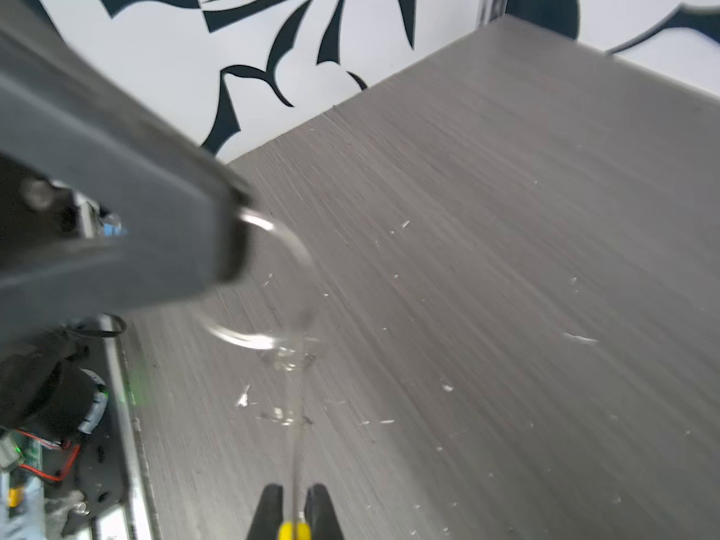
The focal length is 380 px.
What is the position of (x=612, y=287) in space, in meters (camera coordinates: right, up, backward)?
(0.217, -0.016, -0.379)

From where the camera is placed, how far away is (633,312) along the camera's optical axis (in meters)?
0.364

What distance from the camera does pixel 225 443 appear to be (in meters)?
0.303

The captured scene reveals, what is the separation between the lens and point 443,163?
0.488 metres

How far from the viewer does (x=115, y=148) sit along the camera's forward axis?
4.4 centimetres

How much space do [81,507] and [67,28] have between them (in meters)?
0.469

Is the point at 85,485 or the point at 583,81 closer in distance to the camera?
the point at 85,485

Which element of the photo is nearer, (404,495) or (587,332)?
(404,495)

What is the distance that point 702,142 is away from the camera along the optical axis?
47.8 centimetres

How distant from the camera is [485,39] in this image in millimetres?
646

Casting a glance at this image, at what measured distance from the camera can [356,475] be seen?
0.289 meters

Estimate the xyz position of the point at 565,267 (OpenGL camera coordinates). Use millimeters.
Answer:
(185, 0, -393)

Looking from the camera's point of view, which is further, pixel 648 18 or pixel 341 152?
pixel 648 18

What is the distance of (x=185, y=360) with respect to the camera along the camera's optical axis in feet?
1.146

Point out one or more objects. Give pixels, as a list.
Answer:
- keyring (301,252)

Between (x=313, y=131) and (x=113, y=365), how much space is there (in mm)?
391

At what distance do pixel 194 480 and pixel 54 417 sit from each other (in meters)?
0.126

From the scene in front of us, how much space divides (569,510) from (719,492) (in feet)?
0.305
